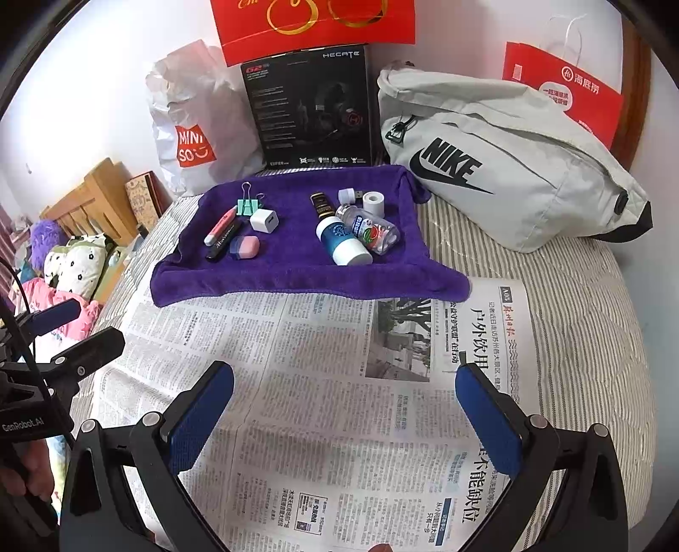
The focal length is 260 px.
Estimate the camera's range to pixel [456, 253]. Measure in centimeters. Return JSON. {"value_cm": 30.6}
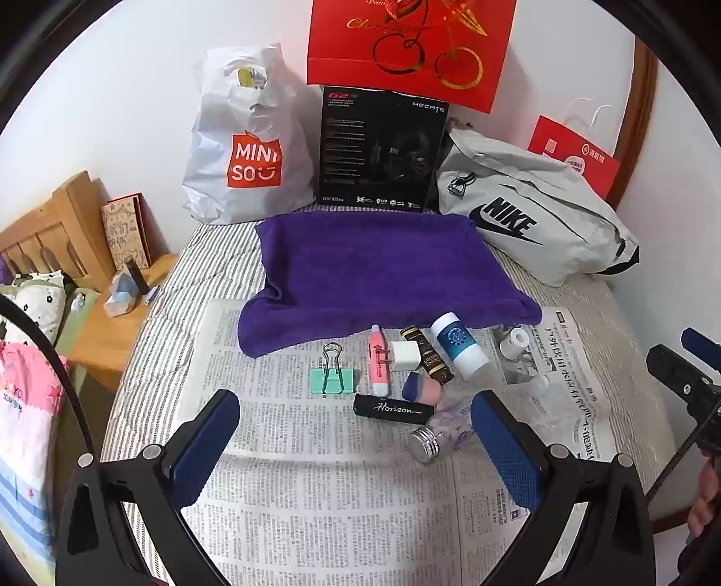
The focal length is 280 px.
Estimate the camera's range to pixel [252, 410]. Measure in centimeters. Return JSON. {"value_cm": 24.8}
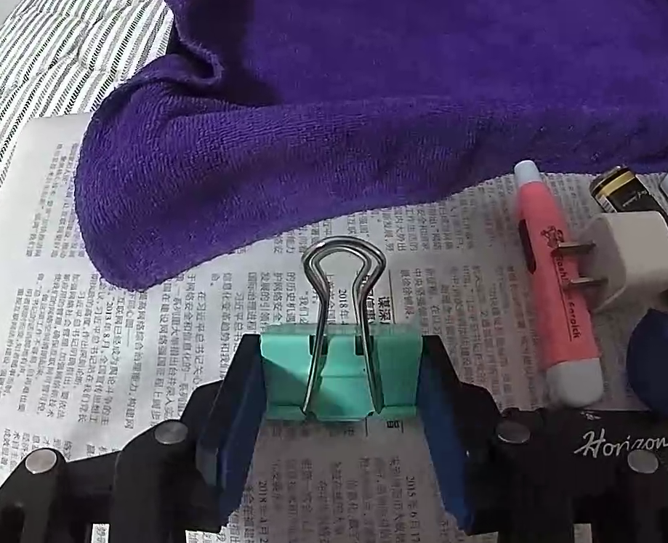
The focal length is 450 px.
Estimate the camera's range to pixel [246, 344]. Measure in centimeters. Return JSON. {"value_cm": 11.0}
